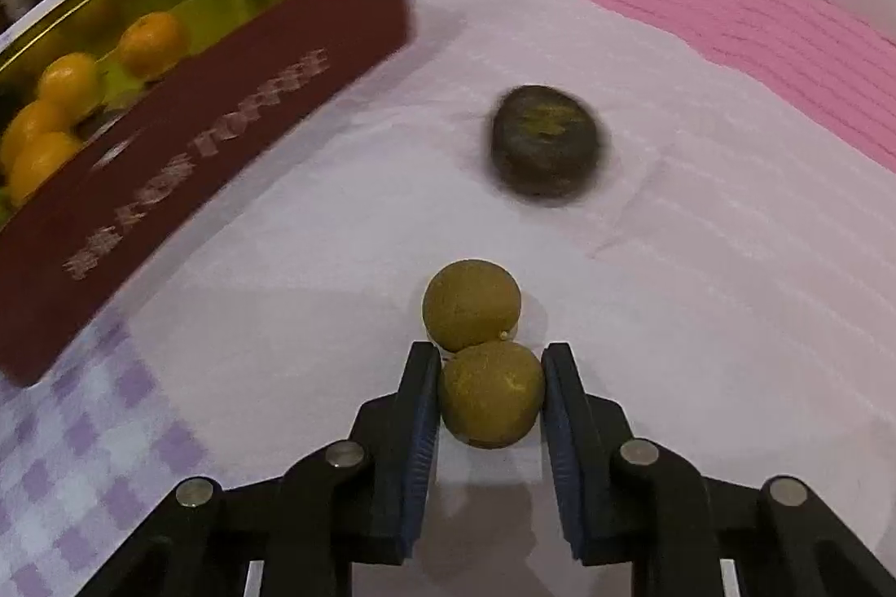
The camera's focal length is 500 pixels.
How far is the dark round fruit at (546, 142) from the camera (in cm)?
15.6
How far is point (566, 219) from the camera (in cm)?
15.7
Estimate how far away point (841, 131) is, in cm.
18.5
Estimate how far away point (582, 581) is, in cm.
9.6
